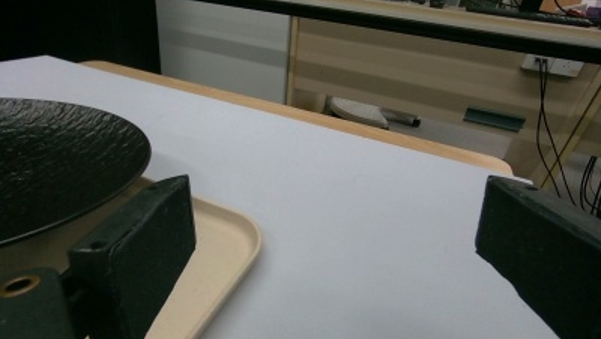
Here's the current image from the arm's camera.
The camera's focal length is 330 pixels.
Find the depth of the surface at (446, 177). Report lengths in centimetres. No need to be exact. Estimated at 36 centimetres.
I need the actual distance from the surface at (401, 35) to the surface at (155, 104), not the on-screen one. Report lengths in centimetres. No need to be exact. ~108 centimetres
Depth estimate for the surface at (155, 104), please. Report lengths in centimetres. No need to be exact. Roughly 46 centimetres from the viewpoint.
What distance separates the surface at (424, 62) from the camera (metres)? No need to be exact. Depth: 1.27 metres.
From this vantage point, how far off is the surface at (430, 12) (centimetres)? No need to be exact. Its depth is about 106 centimetres.
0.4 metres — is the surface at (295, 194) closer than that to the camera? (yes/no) Yes.
